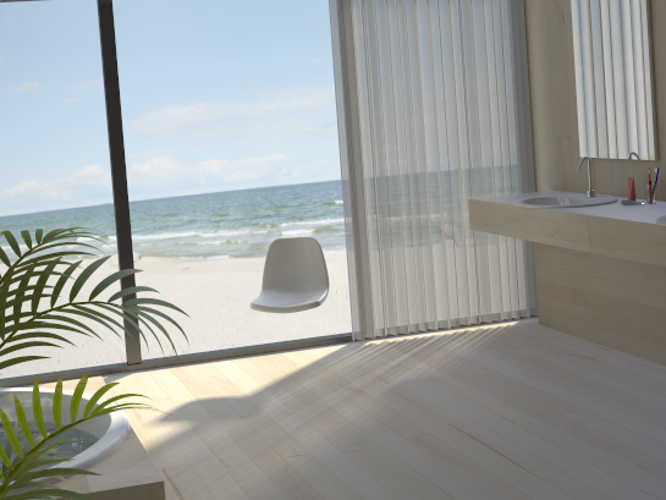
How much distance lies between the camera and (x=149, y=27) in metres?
15.8

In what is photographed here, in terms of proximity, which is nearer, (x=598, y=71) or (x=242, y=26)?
(x=598, y=71)

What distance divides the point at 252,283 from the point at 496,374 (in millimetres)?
11263

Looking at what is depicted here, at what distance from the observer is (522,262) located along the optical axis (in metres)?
6.53

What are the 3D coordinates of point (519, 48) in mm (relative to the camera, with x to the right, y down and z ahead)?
(1089, -1181, 6387)

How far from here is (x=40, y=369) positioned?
52.1 ft

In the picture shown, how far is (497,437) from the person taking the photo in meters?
4.49

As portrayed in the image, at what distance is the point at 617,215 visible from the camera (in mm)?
5052

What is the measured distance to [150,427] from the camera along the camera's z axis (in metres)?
4.86

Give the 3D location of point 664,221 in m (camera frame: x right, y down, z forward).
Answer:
(1.37, -0.12, 4.65)

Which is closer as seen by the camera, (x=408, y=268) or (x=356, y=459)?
(x=356, y=459)

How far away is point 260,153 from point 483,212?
10.4m

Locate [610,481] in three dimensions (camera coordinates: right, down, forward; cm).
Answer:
(96, 80, 395)

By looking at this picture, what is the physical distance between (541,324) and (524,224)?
978 mm

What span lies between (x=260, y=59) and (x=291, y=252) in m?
10.7

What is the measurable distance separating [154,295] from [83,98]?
3143 mm

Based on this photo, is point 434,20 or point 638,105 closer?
point 638,105

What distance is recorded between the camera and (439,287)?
20.9 ft

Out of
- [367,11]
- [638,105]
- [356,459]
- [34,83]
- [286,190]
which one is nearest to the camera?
[356,459]

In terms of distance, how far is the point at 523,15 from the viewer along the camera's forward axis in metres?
6.34

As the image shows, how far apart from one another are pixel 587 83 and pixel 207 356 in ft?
8.36

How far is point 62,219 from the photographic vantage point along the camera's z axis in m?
15.7

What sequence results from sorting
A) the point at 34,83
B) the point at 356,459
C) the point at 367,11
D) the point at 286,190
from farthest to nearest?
the point at 286,190
the point at 34,83
the point at 367,11
the point at 356,459
